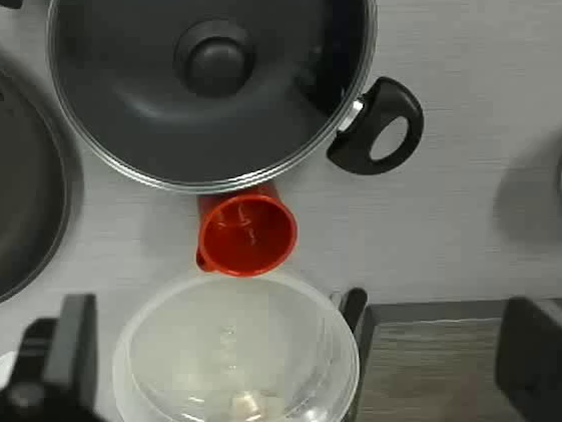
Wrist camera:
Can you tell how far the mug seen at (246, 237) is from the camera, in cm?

73.6 centimetres

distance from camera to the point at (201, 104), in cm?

67.7 centimetres

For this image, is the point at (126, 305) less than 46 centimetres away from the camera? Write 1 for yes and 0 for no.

0

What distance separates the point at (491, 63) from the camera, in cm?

72.3 centimetres

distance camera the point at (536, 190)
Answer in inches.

31.9 inches

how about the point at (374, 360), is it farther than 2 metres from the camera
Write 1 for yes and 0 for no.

0

